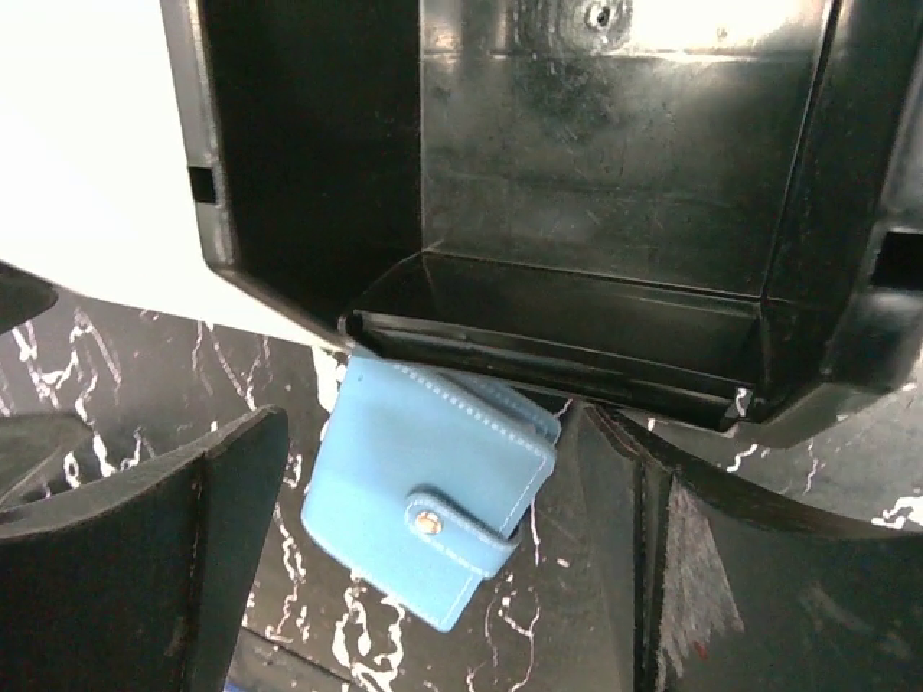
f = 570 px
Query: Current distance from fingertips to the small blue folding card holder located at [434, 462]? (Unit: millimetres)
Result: 44 mm
